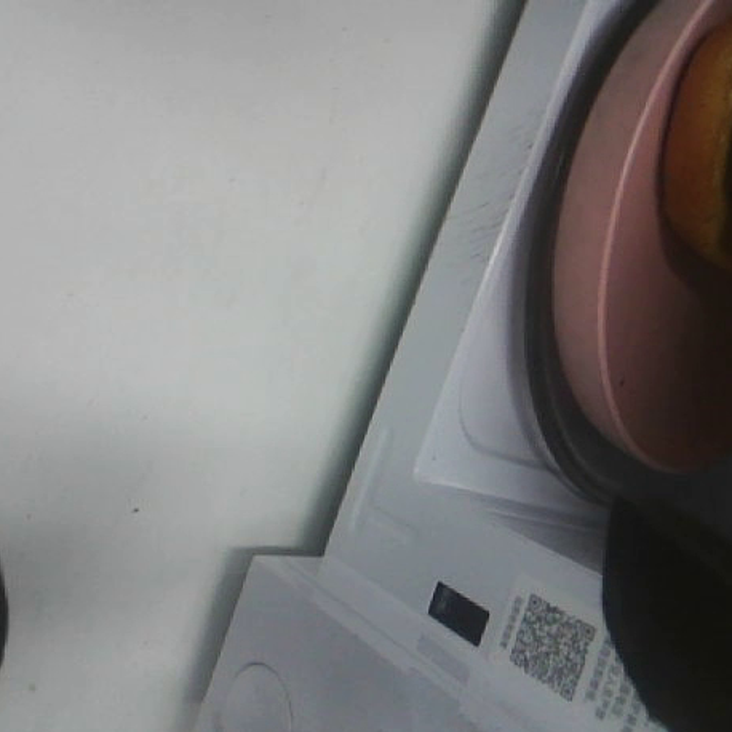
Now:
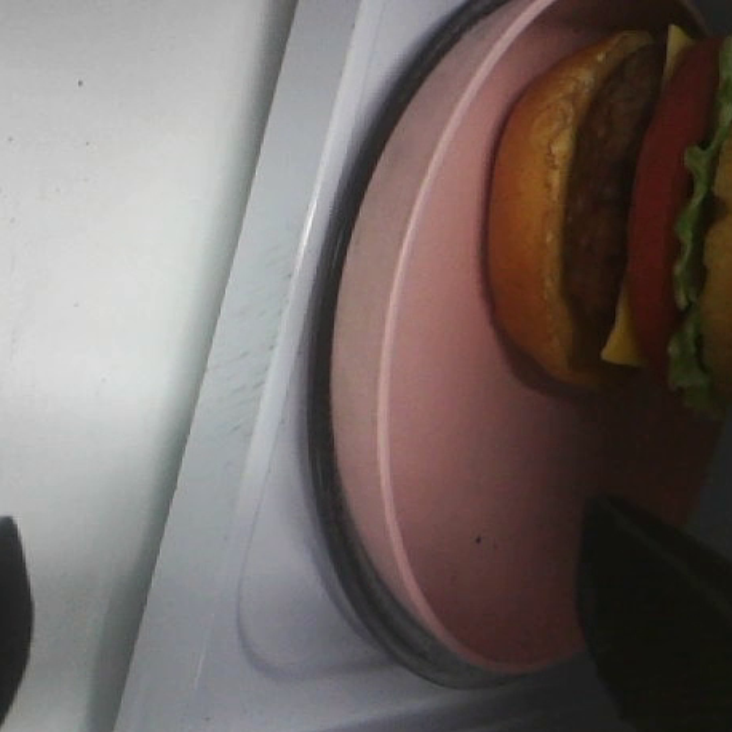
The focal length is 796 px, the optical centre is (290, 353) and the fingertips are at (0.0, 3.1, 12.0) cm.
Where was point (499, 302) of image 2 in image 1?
[668, 194]
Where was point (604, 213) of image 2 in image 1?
out of view
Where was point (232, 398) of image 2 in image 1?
[472, 236]
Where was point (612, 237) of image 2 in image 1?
out of view
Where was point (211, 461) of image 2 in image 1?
[449, 281]
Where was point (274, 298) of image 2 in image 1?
[515, 162]
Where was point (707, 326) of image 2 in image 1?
out of view
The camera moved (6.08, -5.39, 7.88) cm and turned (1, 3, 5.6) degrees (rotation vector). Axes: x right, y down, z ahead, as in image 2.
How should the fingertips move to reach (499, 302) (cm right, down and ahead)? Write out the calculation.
Match in image 1: (668, 194)
Lens distortion: small
With the camera's turn undone = (668, 194) rotated by (-1, -3, -5.6) degrees = (601, 179)
Disparity in y = 179 - 302 = -123 px
Pixels from centre = 179 - 353 = -174 px
Depth = (focal length * move down - pixels from centre * move ahead) / disparity = (796 * (-5.39) - (-174) * 7.88) / (-123) = (-4290.44 - (-1371.12)) / (-123) = -2919.32 / (-123) = 23.7 cm
Right of the camera = (x - centre x) * depth / focal length = (499 - 290) * 23.7 / 796 = 6.2 cm
Down from the camera = (y - centre y) * depth / focal length = (302 - 353) * 23.7 / 796 = -1.5 cm
Offset = (right, down, depth) - fingertips = (6.2, -1.5, 23.7) - (0.0, 3.1, 12.0) = (6.2, -4.6, 11.7) cm
Between the fingers? no
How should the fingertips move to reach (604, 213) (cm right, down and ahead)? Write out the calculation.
Match in image 1: out of view, so can't triangulate
Estimated depth: about 21.6 cm
Right of the camera = (x - centre x) * depth / focal length = (604 - 290) * 21.6 / 796 = 8.5 cm
Down from the camera = (y - centre y) * depth / focal length = (213 - 353) * 21.6 / 796 = -3.8 cm
Offset = (right, down, depth) - fingertips = (8.5, -3.8, 21.6) - (0.0, 3.1, 12.0) = (8.5, -6.9, 9.6) cm
Between the fingers? no
